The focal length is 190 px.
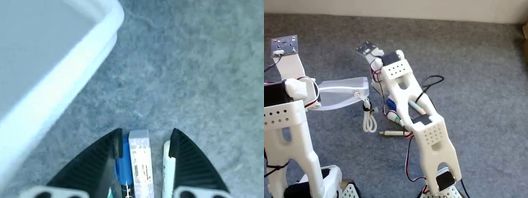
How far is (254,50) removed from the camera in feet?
0.464

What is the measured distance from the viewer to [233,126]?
6.23 inches

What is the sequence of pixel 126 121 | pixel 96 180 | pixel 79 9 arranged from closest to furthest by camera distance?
1. pixel 96 180
2. pixel 79 9
3. pixel 126 121

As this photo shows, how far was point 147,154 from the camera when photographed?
147 millimetres

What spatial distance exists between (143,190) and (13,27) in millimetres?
159

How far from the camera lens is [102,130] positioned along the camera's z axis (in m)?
0.155

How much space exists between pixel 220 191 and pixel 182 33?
0.105 m

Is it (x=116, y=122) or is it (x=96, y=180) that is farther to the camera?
(x=116, y=122)

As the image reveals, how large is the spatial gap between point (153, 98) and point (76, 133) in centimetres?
7.0

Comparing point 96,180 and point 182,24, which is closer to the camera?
point 96,180

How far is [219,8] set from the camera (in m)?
0.133

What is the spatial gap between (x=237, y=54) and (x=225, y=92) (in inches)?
1.21

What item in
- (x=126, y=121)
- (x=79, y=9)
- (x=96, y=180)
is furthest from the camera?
(x=126, y=121)

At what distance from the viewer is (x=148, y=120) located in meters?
0.154

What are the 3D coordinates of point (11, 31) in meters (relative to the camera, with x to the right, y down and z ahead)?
(-0.089, -0.047, 0.131)

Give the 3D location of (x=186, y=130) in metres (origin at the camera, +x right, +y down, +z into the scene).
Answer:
(0.042, 0.027, 0.158)

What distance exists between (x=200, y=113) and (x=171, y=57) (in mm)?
52

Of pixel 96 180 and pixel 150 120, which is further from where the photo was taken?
pixel 150 120

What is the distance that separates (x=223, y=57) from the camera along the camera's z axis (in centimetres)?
14.2

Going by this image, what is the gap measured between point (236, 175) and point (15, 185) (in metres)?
0.204

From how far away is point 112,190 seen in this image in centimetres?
17.3

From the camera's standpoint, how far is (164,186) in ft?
0.549

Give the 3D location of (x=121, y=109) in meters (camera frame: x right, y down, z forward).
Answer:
(-0.013, 0.008, 0.150)
